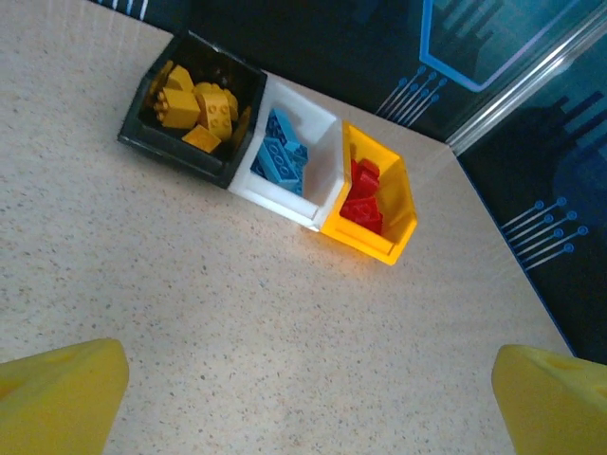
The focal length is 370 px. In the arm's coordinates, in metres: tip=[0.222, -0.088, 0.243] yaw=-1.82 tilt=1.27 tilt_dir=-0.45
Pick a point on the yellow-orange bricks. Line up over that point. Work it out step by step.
Yellow-orange bricks: at (194, 105)
Going straight down, the gripper lands: below the picture
Gap right in the picture ~ -0.043 m
Gap up in the picture ~ 0.367 m
Picture right, in the arm's axes = (cos(yaw), sin(yaw)) = (cos(-1.82), sin(-1.82)) = (-0.247, -0.969)
Picture up, in the arm's axes = (-sin(yaw), cos(yaw)) = (0.969, -0.247)
Move = gap right * picture right + gap up * picture up = -0.043 * (-0.247, -0.969) + 0.367 * (0.969, -0.247) = (0.366, -0.049) m
Goal = tip + move = (0.222, -0.088) + (0.366, -0.049) = (0.588, -0.137) m
Length of the move = sqrt(0.366**2 + (-0.049)**2) = 0.369 m
Lined up to begin with (within 0.02 m)? 0.369 >= 0.02, so no
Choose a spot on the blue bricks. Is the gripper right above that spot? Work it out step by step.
Blue bricks: at (280, 156)
Going straight down, the gripper lands: below the picture
Gap right in the picture ~ 0.070 m
Gap up in the picture ~ 0.333 m
Picture right, in the arm's axes = (cos(yaw), sin(yaw)) = (cos(-1.82), sin(-1.82)) = (-0.247, -0.969)
Picture up, in the arm's axes = (-sin(yaw), cos(yaw)) = (0.969, -0.247)
Move = gap right * picture right + gap up * picture up = 0.070 * (-0.247, -0.969) + 0.333 * (0.969, -0.247) = (0.305, -0.150) m
Goal = tip + move = (0.222, -0.088) + (0.305, -0.150) = (0.527, -0.238) m
Length of the move = sqrt(0.305**2 + (-0.150)**2) = 0.340 m
Lined up (within 0.02 m)? 0.340 >= 0.02, so no
